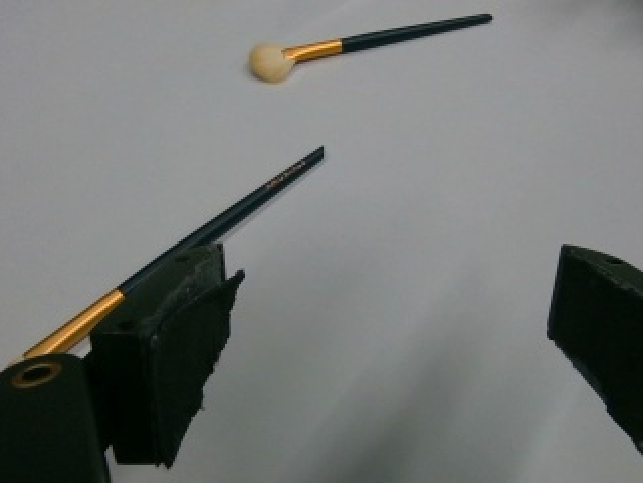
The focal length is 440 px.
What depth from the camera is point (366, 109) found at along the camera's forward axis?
0.234 metres

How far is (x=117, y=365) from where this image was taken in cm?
6.6

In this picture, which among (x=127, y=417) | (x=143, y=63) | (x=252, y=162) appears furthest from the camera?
(x=143, y=63)

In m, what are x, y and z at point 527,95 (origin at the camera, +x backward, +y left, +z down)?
(-0.238, -0.116, -0.082)

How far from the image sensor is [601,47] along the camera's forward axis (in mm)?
266

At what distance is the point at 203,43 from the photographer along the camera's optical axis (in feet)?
0.906

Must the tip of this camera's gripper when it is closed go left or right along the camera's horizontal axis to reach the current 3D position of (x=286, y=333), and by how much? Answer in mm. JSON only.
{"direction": "left", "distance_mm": 30}

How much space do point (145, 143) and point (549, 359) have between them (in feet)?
0.674

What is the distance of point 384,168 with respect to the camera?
0.683 feet

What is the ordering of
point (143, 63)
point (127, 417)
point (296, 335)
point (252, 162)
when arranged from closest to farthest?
1. point (127, 417)
2. point (296, 335)
3. point (252, 162)
4. point (143, 63)

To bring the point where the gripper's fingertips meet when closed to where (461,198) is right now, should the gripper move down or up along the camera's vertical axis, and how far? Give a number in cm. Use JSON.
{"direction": "up", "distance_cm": 2.7}

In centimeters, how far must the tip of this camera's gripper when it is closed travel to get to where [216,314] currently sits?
4.5

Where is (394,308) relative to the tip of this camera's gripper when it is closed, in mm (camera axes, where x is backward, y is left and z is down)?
(-53, -10, 18)

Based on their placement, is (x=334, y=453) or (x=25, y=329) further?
(x=25, y=329)

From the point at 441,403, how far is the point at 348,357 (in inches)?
1.38

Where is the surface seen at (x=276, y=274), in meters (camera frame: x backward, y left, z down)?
(-0.176, 0.018, 0.013)

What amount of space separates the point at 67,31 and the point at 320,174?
0.209 metres

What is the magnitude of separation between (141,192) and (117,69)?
0.341 ft

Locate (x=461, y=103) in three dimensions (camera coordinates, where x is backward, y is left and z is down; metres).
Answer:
(-0.235, -0.077, -0.076)

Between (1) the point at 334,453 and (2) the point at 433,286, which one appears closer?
(1) the point at 334,453

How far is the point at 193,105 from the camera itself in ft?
0.788

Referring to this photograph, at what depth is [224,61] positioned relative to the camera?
0.264 m

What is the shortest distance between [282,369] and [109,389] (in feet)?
0.297

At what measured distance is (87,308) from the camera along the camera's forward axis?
16.8 centimetres

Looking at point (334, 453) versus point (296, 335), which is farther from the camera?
point (296, 335)

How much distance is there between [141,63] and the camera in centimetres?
26.5

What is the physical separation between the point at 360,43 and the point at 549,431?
0.226m
